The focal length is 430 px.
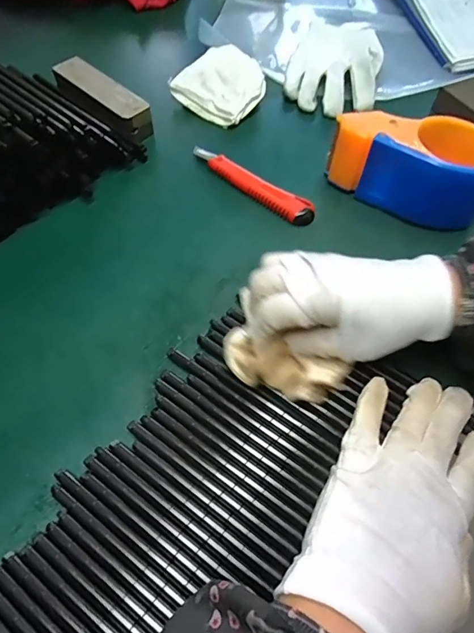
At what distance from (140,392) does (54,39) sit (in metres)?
0.622

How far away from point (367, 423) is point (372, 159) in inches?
8.89

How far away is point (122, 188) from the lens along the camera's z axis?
0.405 meters

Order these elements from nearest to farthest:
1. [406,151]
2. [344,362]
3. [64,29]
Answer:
[344,362] → [406,151] → [64,29]

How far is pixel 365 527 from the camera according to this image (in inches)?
8.58

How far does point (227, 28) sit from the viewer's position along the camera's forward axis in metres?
0.659

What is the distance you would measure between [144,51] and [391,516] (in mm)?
668

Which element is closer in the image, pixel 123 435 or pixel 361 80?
pixel 123 435

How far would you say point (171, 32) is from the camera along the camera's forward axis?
1.990 ft

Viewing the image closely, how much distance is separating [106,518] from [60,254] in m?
0.211

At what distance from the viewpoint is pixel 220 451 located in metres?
0.272

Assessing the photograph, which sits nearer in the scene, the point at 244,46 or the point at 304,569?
the point at 304,569

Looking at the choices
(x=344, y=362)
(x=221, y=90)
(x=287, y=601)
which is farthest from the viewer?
(x=221, y=90)

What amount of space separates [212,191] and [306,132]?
0.451ft

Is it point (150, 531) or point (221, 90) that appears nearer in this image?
point (150, 531)

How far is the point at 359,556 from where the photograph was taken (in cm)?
20.6

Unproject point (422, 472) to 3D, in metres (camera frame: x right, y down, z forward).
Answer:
(0.104, 0.088, 0.241)

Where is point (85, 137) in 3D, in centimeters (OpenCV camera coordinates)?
(-13.2, -15.5, 38.1)

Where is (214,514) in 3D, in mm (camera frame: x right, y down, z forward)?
(-13, 116, 252)

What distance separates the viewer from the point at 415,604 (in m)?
0.195

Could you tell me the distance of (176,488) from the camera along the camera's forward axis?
259 mm

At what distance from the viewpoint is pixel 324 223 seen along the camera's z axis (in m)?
0.394

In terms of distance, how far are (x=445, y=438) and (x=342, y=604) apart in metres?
0.119
